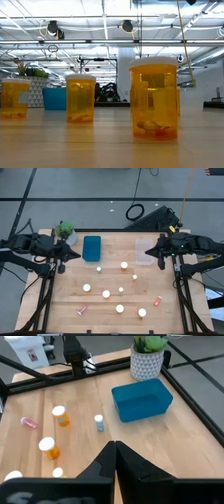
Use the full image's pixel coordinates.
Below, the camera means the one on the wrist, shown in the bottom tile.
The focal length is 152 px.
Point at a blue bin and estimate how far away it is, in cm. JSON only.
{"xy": [142, 400], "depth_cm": 58.8}
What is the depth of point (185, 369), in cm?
204.8
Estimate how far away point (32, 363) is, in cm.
217.5
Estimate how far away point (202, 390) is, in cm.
175.1
